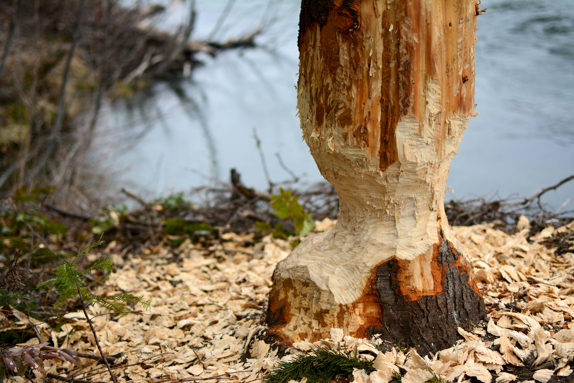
farthest of the thin twig at x=80, y=354 and the conifer sprig at x=78, y=286 = The thin twig
